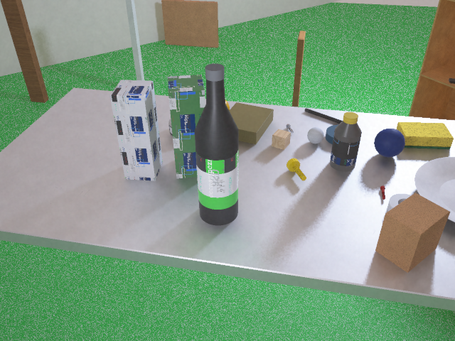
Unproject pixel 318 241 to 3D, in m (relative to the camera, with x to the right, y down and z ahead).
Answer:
(0.166, 0.130, 0.787)

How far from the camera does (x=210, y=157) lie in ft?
2.411

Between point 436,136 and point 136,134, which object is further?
point 436,136

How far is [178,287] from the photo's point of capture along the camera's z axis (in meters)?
1.716

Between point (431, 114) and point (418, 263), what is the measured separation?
4.976 ft

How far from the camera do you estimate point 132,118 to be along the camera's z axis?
85.4 centimetres

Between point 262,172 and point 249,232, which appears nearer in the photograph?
point 249,232

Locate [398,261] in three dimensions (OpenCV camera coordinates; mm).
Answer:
(288, 153, 732)

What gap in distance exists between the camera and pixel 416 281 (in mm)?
712

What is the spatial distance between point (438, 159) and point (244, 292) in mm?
977

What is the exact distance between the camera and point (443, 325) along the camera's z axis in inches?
61.69

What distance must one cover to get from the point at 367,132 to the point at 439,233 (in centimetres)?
41.3

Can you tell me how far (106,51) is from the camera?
12.435 ft

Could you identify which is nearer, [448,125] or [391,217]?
[391,217]

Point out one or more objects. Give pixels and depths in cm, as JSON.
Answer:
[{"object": "bolt", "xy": [295, 168], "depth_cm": 94.3}, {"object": "box", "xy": [137, 128], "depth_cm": 86.6}]

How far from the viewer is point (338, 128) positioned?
3.034 feet

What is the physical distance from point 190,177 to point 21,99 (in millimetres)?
2587

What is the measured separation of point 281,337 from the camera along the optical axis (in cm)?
153.2
